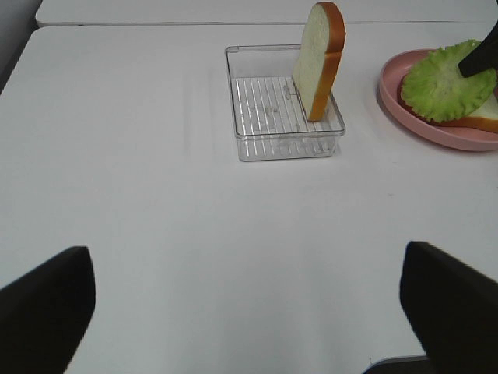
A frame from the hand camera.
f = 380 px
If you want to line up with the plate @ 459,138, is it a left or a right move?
Confirmed: right.
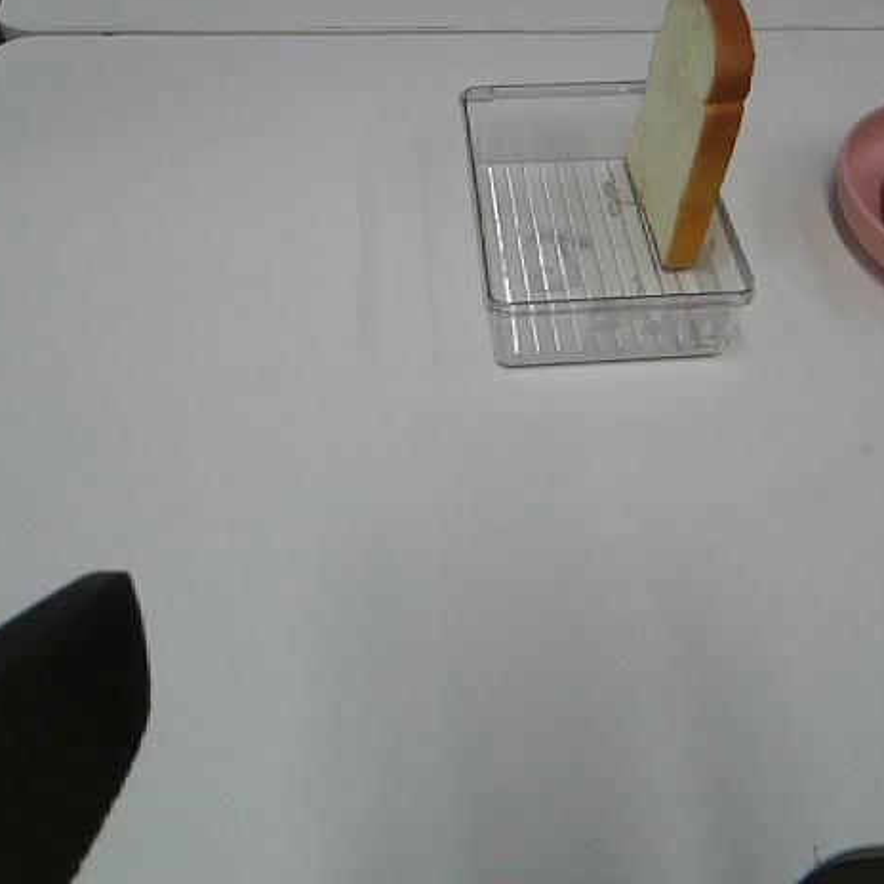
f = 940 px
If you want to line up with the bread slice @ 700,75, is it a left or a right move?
Confirmed: right.
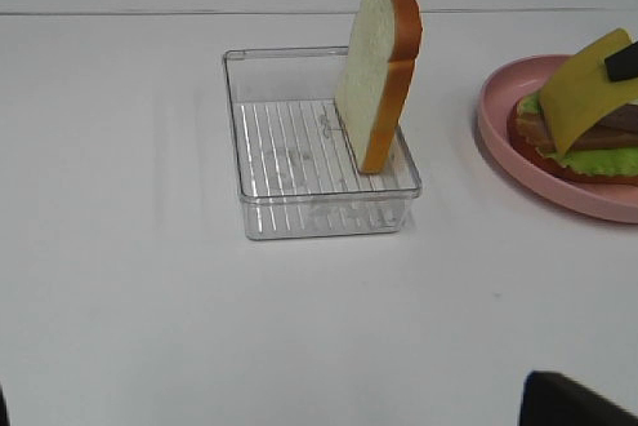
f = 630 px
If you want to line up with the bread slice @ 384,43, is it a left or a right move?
Confirmed: right.
